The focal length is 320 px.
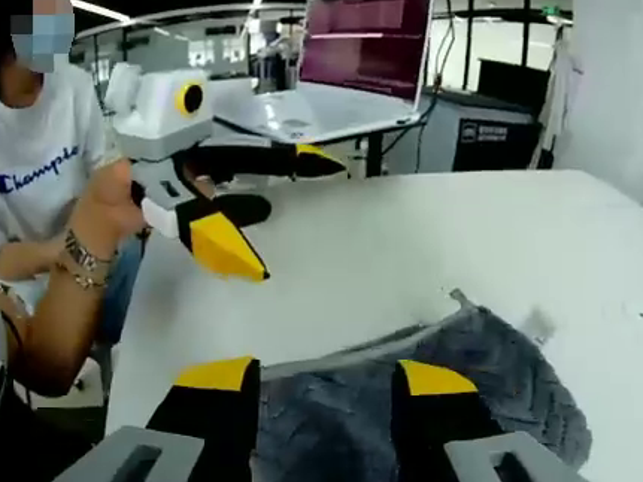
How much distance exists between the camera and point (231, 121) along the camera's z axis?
0.44 meters

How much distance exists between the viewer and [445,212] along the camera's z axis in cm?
46.4

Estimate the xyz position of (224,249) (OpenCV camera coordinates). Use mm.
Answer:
(-56, 6, 176)

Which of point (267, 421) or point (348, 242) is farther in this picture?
point (348, 242)

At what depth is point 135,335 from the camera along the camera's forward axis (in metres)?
0.24

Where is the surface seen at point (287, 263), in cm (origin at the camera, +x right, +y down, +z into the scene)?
(-3.8, 2.5, 34.8)

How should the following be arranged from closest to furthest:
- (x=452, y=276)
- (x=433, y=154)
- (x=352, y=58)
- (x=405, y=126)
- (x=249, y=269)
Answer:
1. (x=249, y=269)
2. (x=452, y=276)
3. (x=405, y=126)
4. (x=352, y=58)
5. (x=433, y=154)

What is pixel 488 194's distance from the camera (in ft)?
1.75

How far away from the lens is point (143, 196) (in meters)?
0.19

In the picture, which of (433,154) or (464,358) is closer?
(464,358)

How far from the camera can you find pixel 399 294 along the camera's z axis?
30.7 centimetres

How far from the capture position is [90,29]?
3.58m

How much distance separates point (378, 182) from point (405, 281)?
0.27m

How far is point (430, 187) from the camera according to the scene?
550 millimetres

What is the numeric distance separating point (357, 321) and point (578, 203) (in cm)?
61.3

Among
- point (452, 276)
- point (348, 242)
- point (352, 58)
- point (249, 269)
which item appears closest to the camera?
point (249, 269)

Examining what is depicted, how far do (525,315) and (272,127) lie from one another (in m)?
0.38

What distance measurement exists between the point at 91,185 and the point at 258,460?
0.822 ft

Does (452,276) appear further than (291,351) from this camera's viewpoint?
Yes

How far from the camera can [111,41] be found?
3.91 m

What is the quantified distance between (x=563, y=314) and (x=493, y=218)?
21.7cm

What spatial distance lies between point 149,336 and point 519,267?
41.8 cm

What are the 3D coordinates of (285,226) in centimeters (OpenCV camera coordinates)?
(-4.7, -2.0, 41.7)
